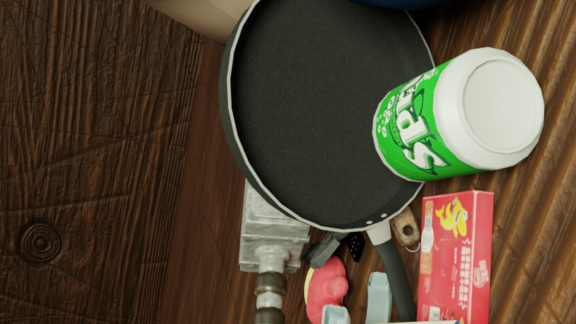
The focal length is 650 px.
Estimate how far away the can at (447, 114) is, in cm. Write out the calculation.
Opposite edges: (373, 115), (544, 115)
Actual size ≈ 13.4 cm
Size in the image = 544 - 373 = 171 px
Depth = focal length × actual size / size in the image = 650 × 13.4 / 171 = 50.9 cm
